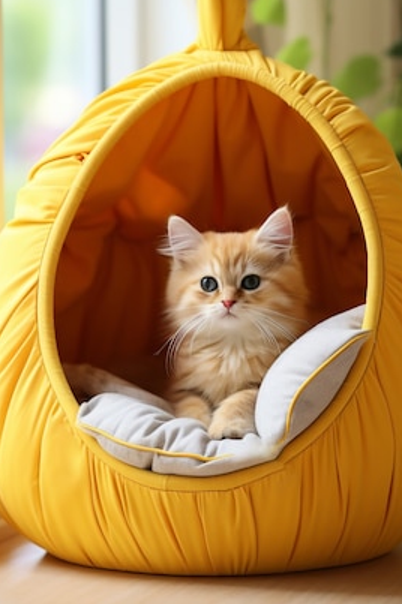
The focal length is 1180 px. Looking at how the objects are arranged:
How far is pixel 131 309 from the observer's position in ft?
8.92

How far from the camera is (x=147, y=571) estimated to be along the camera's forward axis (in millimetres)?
2232

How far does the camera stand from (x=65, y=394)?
7.14ft

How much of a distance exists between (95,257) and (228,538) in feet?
2.54

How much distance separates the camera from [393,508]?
219 cm

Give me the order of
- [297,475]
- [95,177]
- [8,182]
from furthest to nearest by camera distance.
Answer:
[8,182], [95,177], [297,475]

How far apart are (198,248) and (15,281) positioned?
0.39m

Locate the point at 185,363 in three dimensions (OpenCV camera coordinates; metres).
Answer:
(-0.03, 0.13, 2.45)

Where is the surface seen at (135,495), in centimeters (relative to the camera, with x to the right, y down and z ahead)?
(-12, 34, 212)

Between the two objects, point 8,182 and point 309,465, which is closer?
point 309,465

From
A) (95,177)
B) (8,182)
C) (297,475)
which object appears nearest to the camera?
(297,475)

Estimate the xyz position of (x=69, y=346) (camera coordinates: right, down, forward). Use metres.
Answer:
(-0.29, 0.10, 2.62)

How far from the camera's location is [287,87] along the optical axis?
235cm

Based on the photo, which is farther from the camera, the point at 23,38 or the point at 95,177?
the point at 23,38

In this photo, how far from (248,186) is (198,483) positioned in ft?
2.80

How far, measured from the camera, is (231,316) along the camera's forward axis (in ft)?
7.71

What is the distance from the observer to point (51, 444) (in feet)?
7.11

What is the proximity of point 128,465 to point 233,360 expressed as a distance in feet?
1.23

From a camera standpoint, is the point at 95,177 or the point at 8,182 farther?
the point at 8,182

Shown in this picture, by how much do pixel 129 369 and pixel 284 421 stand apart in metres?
0.60

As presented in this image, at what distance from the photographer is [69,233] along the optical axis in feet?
8.44

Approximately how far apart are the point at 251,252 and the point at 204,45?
0.48 metres

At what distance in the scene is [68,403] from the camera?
85.4 inches
